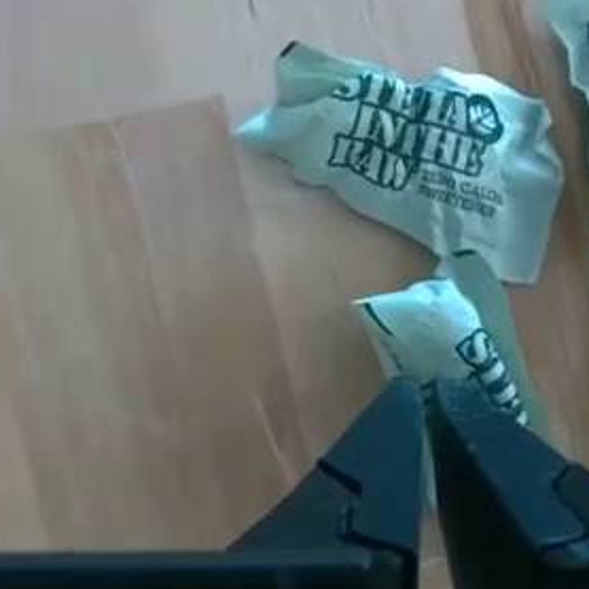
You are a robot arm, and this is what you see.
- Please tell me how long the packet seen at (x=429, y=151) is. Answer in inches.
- I make the packet seen at (x=429, y=151) about 2.0 in.
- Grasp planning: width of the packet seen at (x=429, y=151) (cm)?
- Around 2.6 cm across.
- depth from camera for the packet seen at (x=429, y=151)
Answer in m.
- Depth: 0.109 m.
